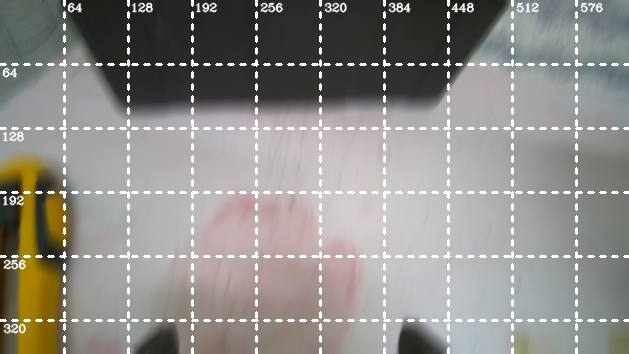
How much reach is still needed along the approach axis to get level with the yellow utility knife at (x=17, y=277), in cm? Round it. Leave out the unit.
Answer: 3
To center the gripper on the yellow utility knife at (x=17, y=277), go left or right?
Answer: left
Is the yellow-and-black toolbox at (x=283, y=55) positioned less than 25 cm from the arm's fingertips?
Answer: Yes
